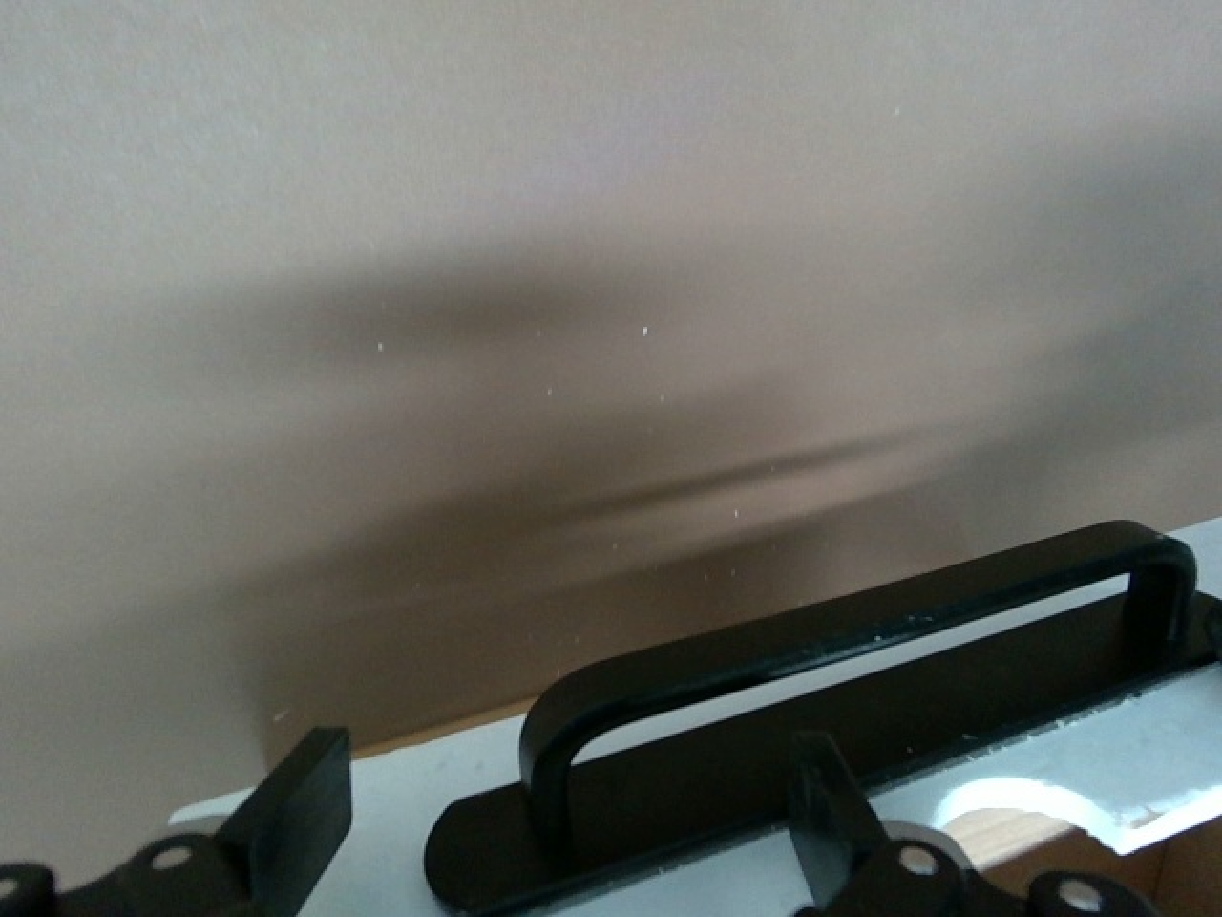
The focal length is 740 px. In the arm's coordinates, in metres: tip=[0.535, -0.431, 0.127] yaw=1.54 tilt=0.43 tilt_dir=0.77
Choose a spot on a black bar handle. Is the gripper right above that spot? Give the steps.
Black bar handle: at (858, 629)
Where the gripper would land: (570, 746)
Offset right in the picture ≈ 0.069 m
Offset up in the picture ≈ 0.017 m
Picture right, in the arm's axes = (cos(yaw), sin(yaw)) = (cos(1.54), sin(1.54)) = (0.031, 1.000)
Picture up, in the arm's axes = (-sin(yaw), cos(yaw)) = (-1.000, 0.031)
Move = offset right × picture right + offset up × picture up = 0.069 × (0.031, 1.000) + 0.017 × (-1.000, 0.031) = (-0.015, 0.070) m
Goal = tip + move = (0.535, -0.431) + (-0.015, 0.070) = (0.520, -0.361) m
Length of the move = √((-0.015)² + 0.070²) = 0.072 m
Lined up (within 0.02 m)? 0.072 ≥ 0.02, so no
